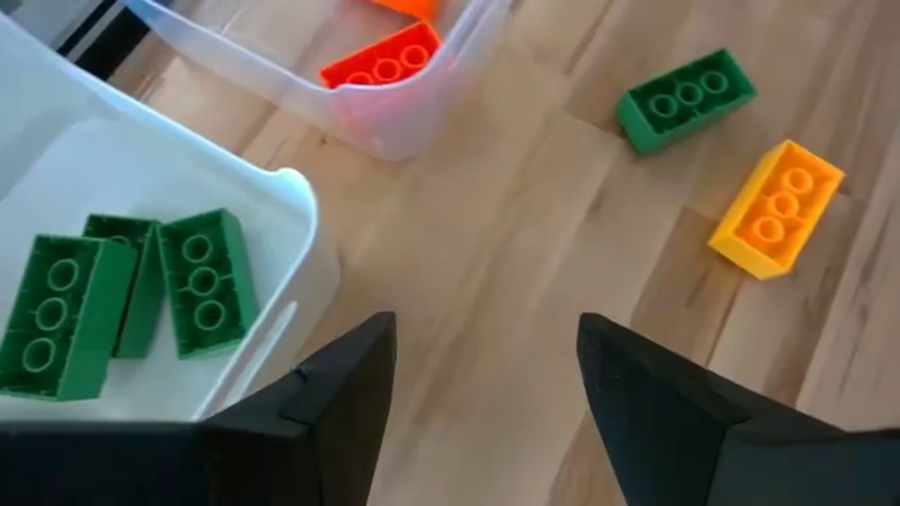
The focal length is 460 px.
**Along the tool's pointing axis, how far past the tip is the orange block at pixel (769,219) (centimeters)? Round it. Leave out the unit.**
12

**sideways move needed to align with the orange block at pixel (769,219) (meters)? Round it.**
0.14 right

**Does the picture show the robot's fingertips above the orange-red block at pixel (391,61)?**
no

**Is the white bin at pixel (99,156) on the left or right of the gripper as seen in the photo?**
left

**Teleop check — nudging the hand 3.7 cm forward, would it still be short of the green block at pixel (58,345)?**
yes

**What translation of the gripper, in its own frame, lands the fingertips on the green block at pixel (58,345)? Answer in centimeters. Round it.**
17 left, 4 down and 6 forward

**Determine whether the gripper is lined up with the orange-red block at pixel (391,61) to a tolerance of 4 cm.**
no

